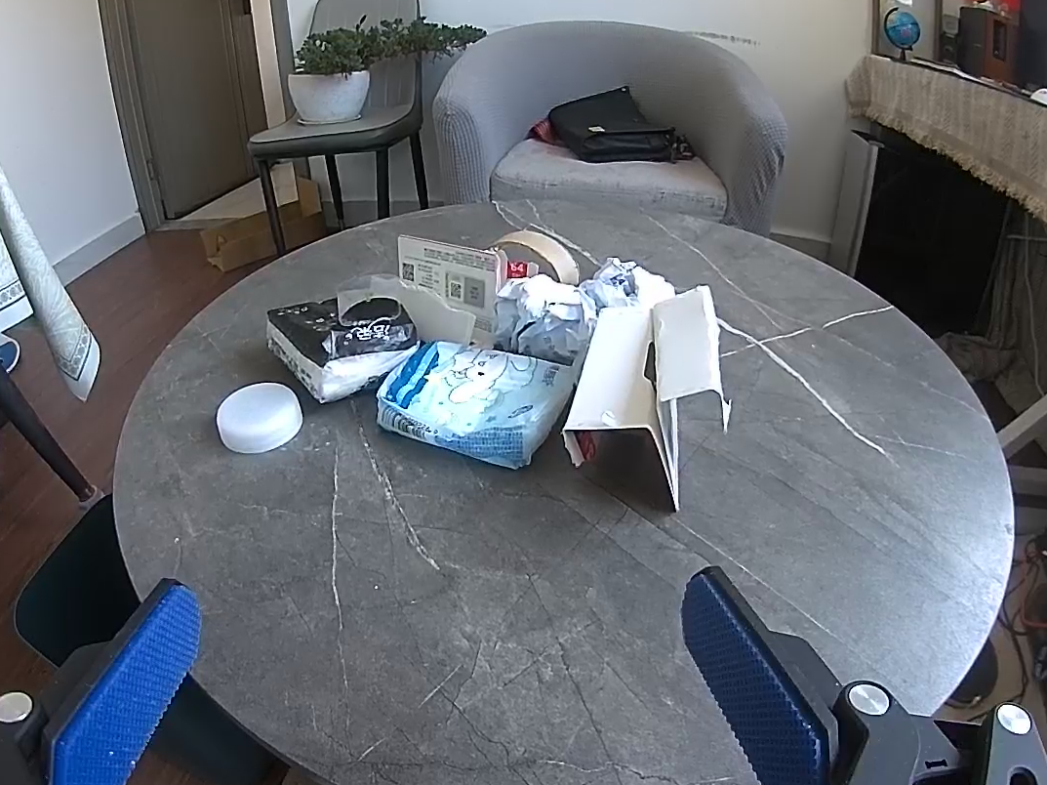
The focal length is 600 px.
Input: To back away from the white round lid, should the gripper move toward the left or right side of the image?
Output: Right
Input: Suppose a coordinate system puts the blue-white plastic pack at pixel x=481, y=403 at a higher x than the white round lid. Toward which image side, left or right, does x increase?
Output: Right
